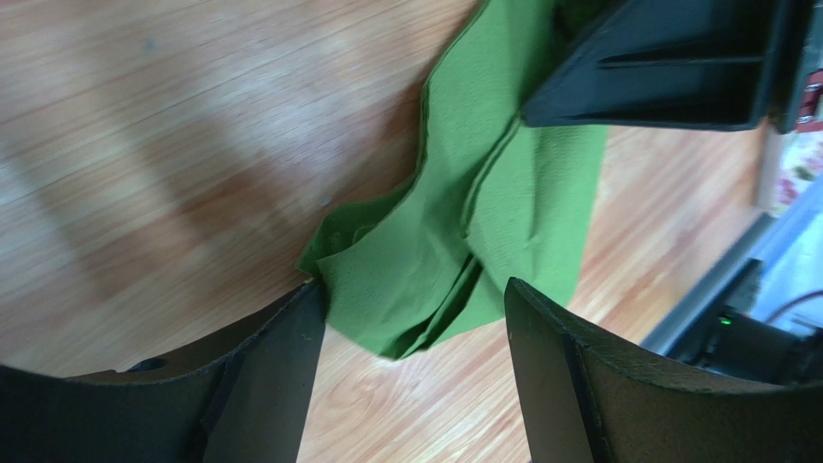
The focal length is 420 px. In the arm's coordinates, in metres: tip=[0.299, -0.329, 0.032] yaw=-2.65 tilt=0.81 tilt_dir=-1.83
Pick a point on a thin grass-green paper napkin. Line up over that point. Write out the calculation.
Thin grass-green paper napkin: pixel (415, 253)
Going straight down, the gripper lands at: (401, 280)
Gap right in the picture ≈ 0.007 m
Gap up in the picture ≈ 0.009 m
Picture right, in the arm's axes = (cos(yaw), sin(yaw)) = (cos(-2.65), sin(-2.65)) = (-0.882, -0.472)
Picture up, in the arm's axes = (-sin(yaw), cos(yaw)) = (0.472, -0.882)
Move = gap right × picture right + gap up × picture up = 0.007 × (-0.882, -0.472) + 0.009 × (0.472, -0.882) = (-0.002, -0.011) m
New position = tip + move = (0.299, -0.329) + (-0.002, -0.011) = (0.297, -0.340) m
Length of the move = √((-0.002)² + (-0.011)²) = 0.011 m
Lined up before moving (within 0.02 m)? 0.011 < 0.02, so yes
